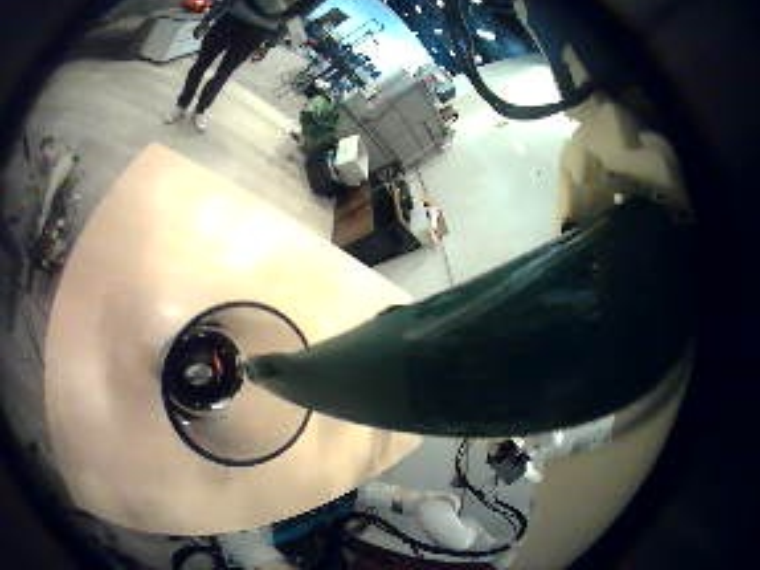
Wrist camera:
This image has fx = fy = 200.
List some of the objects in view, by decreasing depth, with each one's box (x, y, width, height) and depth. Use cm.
grey cabinet: [339, 72, 111, 98]; 155.0 cm
white box: [334, 135, 34, 51]; 153.3 cm

